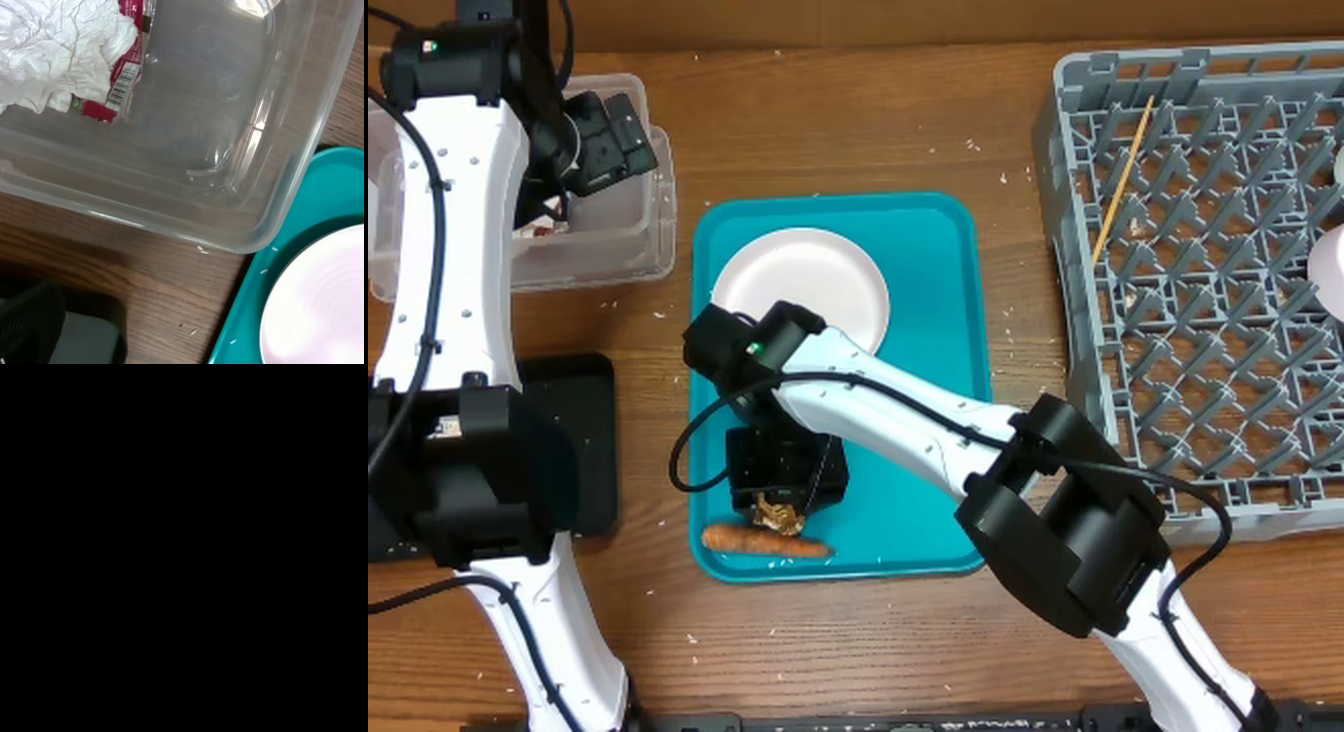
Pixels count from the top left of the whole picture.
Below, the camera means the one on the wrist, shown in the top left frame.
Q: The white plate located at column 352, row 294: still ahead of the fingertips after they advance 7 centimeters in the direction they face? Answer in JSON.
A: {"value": true}
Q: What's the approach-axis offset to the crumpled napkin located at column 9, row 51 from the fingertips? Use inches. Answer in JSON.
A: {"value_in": 5.4}
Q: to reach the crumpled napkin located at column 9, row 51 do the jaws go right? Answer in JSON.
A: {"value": false}
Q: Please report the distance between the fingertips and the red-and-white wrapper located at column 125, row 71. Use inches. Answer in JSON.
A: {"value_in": 6.6}
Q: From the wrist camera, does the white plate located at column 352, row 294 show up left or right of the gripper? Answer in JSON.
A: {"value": "right"}
